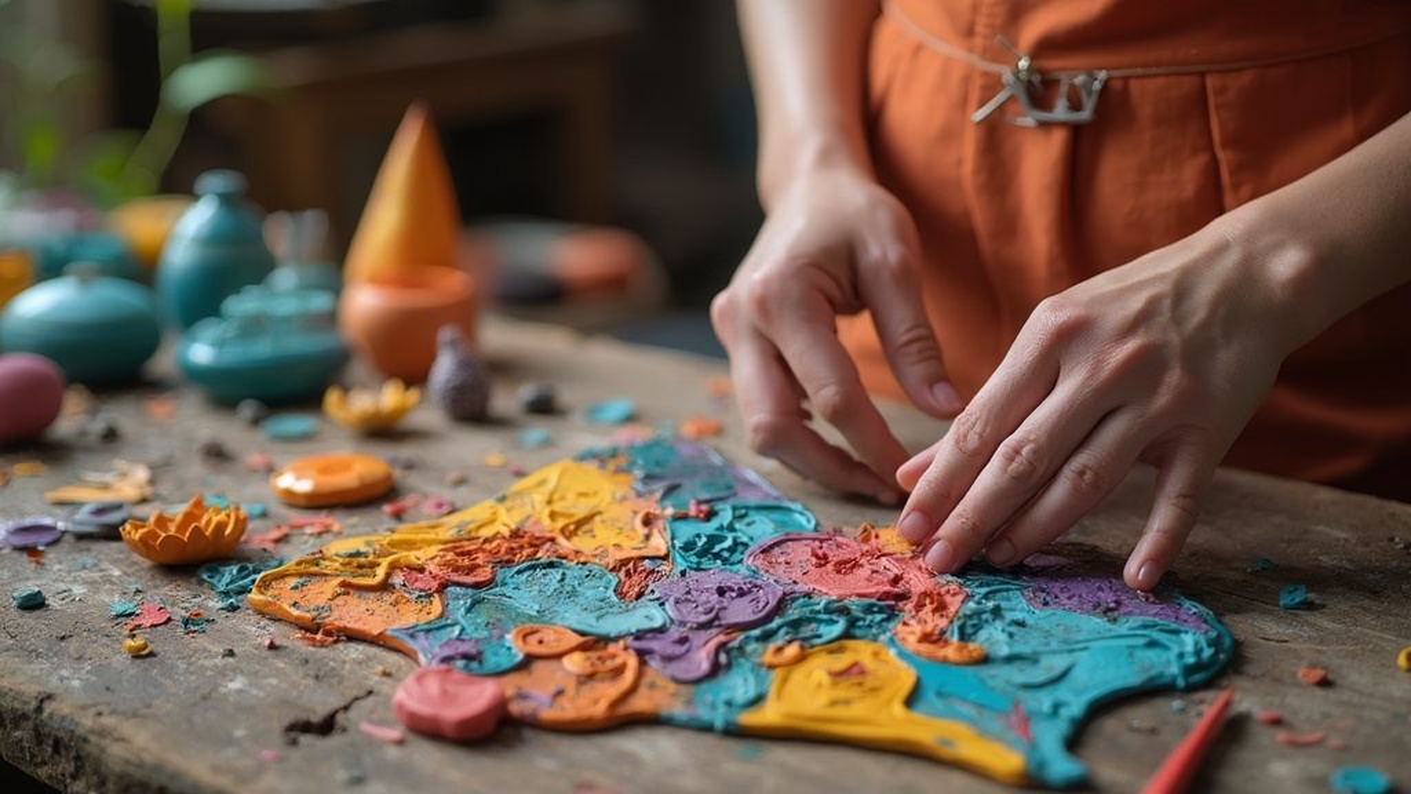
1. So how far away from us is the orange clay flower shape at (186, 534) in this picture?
85.4 cm
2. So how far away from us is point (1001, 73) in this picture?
92.3 cm
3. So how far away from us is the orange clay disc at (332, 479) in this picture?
92.0 cm
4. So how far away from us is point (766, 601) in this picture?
80.4 cm
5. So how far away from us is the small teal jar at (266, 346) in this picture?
104.9 cm
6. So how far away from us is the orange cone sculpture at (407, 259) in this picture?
111.4 cm
